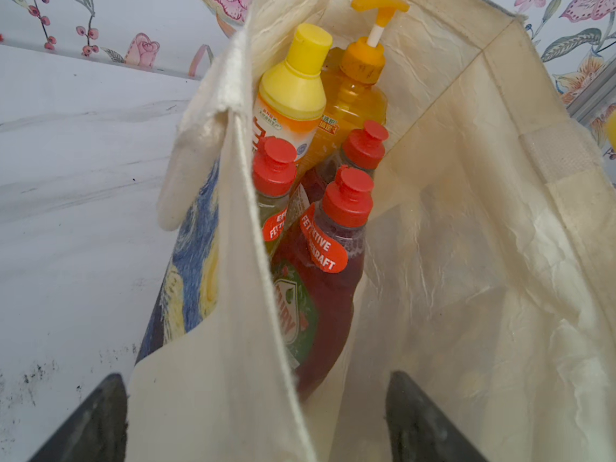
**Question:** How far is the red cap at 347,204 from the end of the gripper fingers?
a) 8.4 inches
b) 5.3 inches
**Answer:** b

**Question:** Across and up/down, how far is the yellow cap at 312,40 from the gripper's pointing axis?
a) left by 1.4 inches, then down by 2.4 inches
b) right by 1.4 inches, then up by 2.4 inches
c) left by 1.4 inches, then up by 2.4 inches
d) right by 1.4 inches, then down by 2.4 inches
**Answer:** b

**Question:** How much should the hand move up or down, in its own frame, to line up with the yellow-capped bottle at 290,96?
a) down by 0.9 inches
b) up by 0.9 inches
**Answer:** b

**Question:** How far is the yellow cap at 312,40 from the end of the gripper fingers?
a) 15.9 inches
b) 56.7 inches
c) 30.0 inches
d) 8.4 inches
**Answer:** d

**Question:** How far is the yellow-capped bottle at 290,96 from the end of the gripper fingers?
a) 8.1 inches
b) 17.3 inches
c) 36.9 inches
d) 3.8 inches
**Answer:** a

